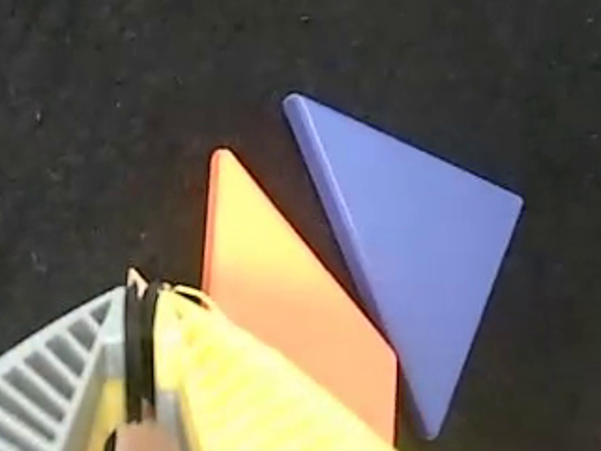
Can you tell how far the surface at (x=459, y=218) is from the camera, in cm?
~16.0 cm
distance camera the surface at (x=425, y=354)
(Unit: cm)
~15.7 cm
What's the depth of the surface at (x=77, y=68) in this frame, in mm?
~151 mm
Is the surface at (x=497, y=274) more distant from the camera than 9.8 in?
no
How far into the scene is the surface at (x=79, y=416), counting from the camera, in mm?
~103 mm
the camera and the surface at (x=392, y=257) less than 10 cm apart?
no
